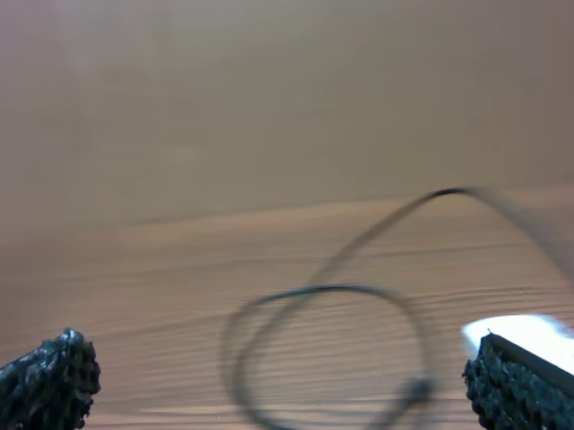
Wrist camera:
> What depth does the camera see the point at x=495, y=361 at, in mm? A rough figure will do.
It's roughly 87mm from the lens.
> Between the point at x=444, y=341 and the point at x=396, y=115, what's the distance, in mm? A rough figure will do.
Looks like 352mm.
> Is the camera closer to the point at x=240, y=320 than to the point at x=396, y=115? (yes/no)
Yes
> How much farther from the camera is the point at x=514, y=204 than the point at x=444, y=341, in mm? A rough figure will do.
That's about 214mm.
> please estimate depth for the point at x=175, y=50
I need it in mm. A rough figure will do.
Around 558mm.
